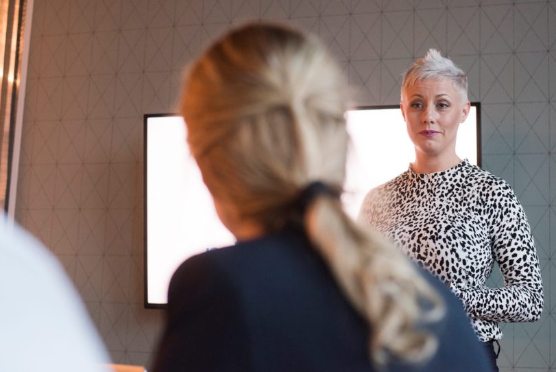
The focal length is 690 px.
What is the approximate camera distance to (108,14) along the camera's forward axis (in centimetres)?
404

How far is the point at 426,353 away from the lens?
0.80 meters

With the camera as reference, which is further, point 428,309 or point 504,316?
point 504,316

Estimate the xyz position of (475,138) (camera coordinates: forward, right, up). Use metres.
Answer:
(3.18, 0.92, 0.22)

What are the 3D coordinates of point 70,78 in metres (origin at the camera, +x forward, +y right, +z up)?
(4.08, -1.22, 0.63)

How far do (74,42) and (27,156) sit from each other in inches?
28.5

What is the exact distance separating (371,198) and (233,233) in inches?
57.7

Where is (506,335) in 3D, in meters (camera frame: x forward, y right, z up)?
(3.30, 1.10, -0.71)

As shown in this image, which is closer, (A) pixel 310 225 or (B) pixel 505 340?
(A) pixel 310 225

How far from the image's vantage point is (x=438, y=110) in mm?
2234

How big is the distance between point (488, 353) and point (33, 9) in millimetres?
3402

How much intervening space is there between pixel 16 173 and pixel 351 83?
1997 mm

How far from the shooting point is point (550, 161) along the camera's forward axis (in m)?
3.30

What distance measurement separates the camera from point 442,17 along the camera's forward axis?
3.49 metres

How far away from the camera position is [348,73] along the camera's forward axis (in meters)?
3.60

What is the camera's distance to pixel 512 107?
3.36 meters

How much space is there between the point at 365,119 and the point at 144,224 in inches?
49.6

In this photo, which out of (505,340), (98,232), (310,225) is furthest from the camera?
(98,232)

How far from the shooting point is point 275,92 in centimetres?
85

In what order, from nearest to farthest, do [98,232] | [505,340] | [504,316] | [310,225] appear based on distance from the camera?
1. [310,225]
2. [504,316]
3. [505,340]
4. [98,232]

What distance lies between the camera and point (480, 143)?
3.20 meters

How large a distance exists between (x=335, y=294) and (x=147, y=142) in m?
2.97

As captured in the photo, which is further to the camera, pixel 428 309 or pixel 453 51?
pixel 453 51
